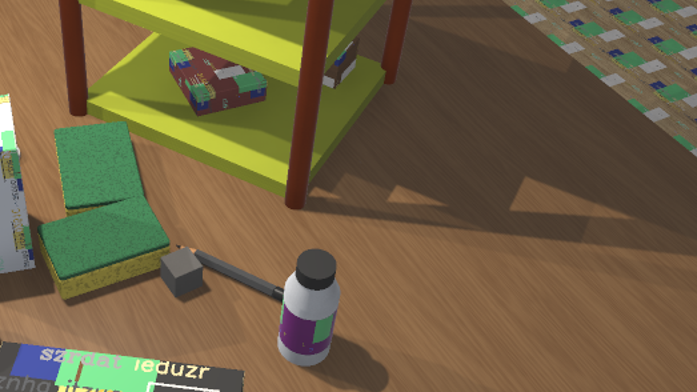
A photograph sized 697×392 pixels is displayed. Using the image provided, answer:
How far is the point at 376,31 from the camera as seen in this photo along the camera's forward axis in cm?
109.4

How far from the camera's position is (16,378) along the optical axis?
65.5 cm

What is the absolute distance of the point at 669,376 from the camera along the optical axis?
78.6 centimetres

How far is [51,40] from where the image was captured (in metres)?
1.001

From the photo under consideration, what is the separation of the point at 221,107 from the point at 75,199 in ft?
0.628

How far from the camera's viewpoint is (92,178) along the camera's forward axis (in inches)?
32.32

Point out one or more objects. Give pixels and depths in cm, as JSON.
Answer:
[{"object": "sponge", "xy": [103, 246], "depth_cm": 76.1}]

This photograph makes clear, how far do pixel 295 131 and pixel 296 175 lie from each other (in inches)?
1.94

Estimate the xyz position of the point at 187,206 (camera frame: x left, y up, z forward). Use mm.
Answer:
(151, -9, 849)

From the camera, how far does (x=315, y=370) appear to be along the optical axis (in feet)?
2.428

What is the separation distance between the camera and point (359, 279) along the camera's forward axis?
0.814 m

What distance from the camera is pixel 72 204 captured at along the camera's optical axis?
2.607ft

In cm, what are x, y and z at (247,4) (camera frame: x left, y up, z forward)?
(9.3, 17.5, 83.0)
